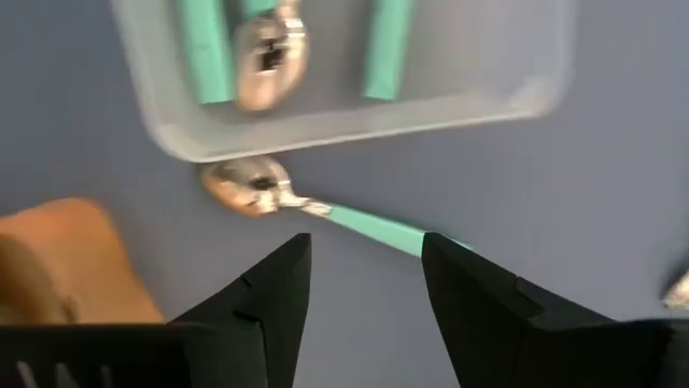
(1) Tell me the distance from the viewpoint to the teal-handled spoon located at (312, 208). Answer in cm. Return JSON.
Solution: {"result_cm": 22.4}
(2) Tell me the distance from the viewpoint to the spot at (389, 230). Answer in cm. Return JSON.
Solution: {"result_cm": 23.7}
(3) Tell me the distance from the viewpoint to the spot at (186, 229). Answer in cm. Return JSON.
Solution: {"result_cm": 21.7}
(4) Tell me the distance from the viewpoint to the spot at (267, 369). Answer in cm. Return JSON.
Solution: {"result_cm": 6.1}
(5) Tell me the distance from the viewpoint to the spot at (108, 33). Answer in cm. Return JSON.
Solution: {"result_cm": 18.1}
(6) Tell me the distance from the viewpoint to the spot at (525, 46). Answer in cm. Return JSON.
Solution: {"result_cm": 22.7}
